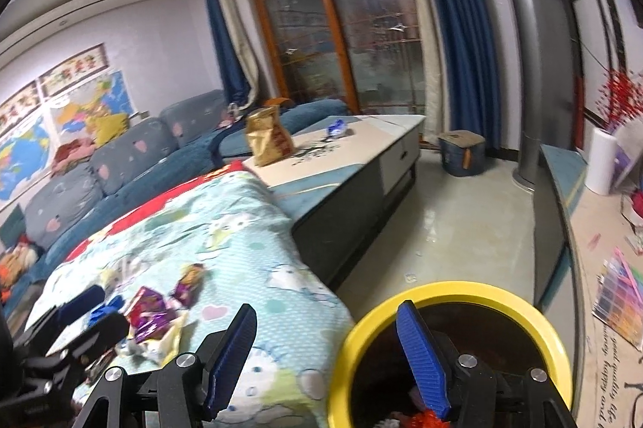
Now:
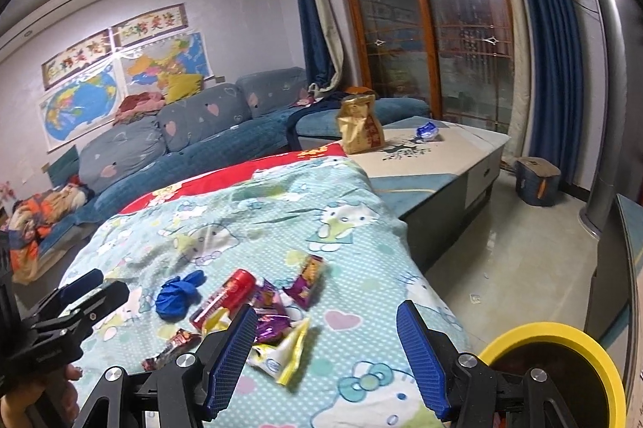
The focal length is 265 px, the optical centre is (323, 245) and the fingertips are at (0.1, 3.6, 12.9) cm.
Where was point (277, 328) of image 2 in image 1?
[160, 325]
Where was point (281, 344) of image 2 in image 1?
[163, 337]
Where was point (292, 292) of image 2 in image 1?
[176, 297]
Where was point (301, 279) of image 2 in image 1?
[180, 284]
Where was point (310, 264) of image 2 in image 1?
[191, 271]
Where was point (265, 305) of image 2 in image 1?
[151, 309]
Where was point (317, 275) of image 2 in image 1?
[196, 279]
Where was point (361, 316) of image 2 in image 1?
[229, 306]
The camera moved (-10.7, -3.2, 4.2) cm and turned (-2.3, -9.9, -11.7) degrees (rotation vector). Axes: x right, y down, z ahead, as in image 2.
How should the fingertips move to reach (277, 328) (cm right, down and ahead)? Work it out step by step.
Match in image 1: (160, 325)
Lens distortion: too large to triangulate
Depth by eye ~ 23.0 cm
Right of the camera ~ -4.1 cm
Down from the camera ~ 7.5 cm
Offset = (right, down, depth) - fingertips = (-4.1, 7.5, 23.0) - (0.1, 3.6, 12.9) = (-4.2, 3.9, 10.1) cm
Between the fingers? no
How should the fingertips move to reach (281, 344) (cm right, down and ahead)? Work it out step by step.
Match in image 1: (163, 337)
Lens distortion: too large to triangulate
Depth by eye ~ 22.3 cm
Right of the camera ~ -3.7 cm
Down from the camera ~ 8.9 cm
Offset = (right, down, depth) - fingertips = (-3.7, 8.9, 22.3) - (0.1, 3.6, 12.9) = (-3.8, 5.3, 9.4) cm
Between the fingers? no
